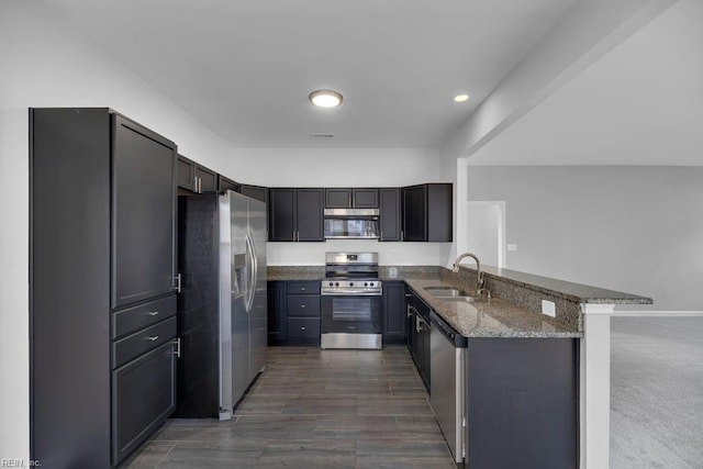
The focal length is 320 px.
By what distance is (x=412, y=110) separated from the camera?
3.30 meters

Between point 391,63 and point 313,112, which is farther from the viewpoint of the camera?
point 313,112

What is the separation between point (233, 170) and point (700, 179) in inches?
312

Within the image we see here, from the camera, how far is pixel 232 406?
8.47 ft

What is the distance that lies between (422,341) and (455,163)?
2.21 meters

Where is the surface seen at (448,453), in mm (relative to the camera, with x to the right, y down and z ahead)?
(636, 1430, 2117)

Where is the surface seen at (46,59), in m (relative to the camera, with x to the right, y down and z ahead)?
(-1.73, -0.99, 1.84)

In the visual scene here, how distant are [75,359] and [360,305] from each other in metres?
2.96

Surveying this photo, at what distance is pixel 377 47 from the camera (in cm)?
219

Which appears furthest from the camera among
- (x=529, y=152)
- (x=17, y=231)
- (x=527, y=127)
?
(x=529, y=152)

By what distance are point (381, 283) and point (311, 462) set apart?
2414 millimetres

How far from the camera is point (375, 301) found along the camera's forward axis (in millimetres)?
4195

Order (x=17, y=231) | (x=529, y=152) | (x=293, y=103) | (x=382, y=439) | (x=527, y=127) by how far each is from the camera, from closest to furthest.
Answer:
(x=17, y=231) < (x=382, y=439) < (x=293, y=103) < (x=527, y=127) < (x=529, y=152)

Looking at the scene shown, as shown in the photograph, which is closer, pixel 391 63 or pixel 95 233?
pixel 95 233

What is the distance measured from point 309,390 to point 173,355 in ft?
4.24

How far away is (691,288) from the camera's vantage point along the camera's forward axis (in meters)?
5.66

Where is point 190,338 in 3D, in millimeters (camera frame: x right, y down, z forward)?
(-1275, 827, 2564)

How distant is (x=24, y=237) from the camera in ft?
5.51

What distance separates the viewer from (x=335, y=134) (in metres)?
4.11

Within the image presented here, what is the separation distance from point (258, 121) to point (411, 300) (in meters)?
2.66

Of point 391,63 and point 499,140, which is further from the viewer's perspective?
point 499,140

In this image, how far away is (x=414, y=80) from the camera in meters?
2.66

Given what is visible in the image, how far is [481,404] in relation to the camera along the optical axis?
70.2 inches
